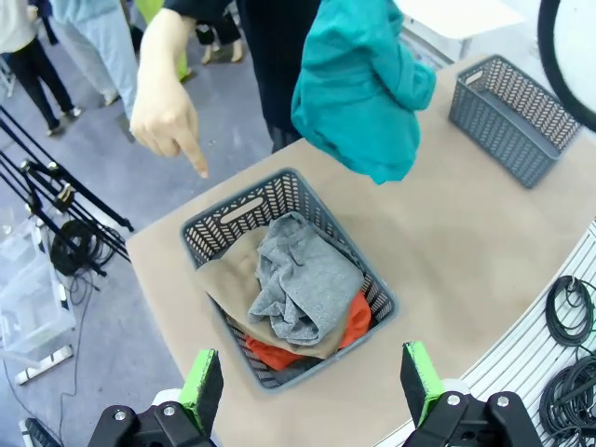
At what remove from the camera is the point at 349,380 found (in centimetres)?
50.6

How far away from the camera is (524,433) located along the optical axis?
6.4 cm

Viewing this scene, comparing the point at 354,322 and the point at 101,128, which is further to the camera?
the point at 101,128

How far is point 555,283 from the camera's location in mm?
657

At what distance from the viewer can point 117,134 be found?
206.5cm

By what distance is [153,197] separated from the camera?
1.771m

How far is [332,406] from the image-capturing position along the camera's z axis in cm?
48.7

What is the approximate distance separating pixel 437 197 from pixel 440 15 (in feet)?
2.739

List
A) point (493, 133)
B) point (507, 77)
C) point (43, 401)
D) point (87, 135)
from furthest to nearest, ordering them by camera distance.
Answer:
point (87, 135)
point (43, 401)
point (507, 77)
point (493, 133)

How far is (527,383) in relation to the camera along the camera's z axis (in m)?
0.575

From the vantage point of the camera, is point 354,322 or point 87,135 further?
point 87,135

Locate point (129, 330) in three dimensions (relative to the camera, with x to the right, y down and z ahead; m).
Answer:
(-0.798, 0.513, 1.431)

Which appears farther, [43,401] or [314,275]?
[43,401]

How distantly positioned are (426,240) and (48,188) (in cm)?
119.7

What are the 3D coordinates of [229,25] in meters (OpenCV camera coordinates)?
(-0.488, -1.442, 2.147)

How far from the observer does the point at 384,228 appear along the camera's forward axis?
62.7 centimetres

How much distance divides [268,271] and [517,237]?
1.670ft

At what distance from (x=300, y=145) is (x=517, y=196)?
0.502 m

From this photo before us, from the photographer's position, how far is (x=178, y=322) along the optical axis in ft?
1.889

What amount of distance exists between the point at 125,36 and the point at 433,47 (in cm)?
208.5

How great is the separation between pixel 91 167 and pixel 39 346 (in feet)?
3.943

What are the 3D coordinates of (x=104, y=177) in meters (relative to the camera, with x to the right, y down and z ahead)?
(-1.211, -0.289, 1.890)

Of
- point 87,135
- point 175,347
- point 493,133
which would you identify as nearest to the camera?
point 175,347
